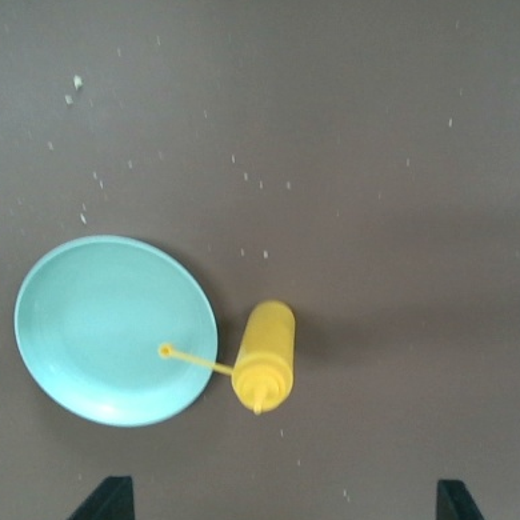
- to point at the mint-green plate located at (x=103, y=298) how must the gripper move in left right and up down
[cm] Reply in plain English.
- Approximately 20.9 centimeters left and 2.4 centimeters up.
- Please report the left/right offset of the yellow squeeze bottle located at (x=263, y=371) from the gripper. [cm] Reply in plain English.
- It comes to 3.4 centimeters left.
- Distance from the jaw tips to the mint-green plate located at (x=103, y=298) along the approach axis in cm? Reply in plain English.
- Around 36.2 centimeters to go.
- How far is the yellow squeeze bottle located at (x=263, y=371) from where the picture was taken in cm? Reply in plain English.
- I'd estimate 39.4 centimeters.
